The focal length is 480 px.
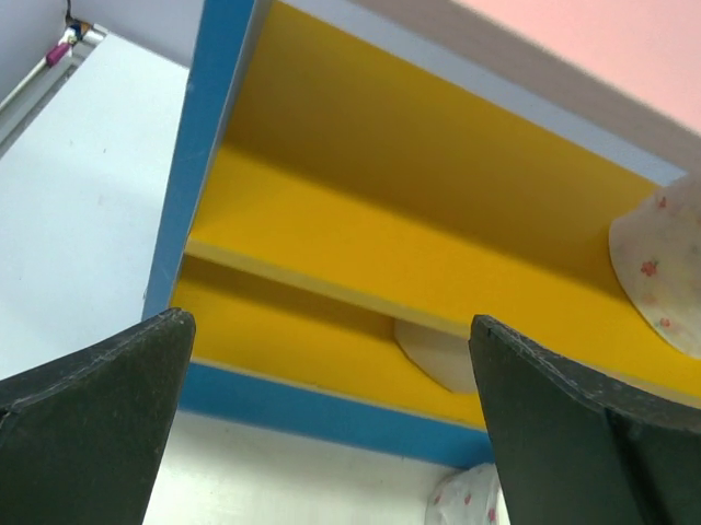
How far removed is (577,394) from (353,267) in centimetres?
14.9

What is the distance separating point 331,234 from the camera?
22.9 centimetres

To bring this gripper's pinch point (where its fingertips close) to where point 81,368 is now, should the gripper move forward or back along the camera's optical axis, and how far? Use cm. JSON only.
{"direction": "back", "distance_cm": 5.6}

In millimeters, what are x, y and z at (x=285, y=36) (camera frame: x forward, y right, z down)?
(292, -40, -139)

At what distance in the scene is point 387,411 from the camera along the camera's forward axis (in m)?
0.491

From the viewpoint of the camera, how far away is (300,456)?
441mm

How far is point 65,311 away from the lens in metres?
0.418

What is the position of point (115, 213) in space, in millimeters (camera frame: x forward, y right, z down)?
(484, -242, -50)

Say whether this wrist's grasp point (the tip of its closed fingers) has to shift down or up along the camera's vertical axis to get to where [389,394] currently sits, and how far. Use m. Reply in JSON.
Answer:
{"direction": "down", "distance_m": 0.079}

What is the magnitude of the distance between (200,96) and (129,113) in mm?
470

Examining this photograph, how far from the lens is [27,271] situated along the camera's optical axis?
0.421 metres

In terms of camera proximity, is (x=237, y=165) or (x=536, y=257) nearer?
(x=237, y=165)

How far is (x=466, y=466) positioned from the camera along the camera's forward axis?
502 millimetres

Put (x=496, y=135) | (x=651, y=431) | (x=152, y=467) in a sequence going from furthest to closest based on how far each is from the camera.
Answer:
(x=496, y=135), (x=152, y=467), (x=651, y=431)

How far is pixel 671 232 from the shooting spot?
281mm

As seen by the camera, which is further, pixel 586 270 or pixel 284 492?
pixel 284 492

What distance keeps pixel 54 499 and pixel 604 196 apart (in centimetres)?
38.1

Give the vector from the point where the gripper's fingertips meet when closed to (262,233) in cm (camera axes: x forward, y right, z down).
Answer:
(6.4, -3.3, -3.2)

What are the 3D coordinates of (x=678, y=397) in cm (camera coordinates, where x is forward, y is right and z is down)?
(28.7, 20.0, 8.2)

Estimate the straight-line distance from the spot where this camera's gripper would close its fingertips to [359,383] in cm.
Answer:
20.7

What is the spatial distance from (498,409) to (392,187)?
6.45 inches

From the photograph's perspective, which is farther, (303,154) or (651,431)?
(303,154)

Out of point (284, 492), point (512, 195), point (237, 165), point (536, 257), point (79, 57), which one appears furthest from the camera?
point (79, 57)

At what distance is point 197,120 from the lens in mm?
160

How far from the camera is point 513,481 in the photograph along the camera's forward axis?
0.361 ft

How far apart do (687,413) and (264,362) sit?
10.94 inches

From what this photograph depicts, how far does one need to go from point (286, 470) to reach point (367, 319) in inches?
6.75
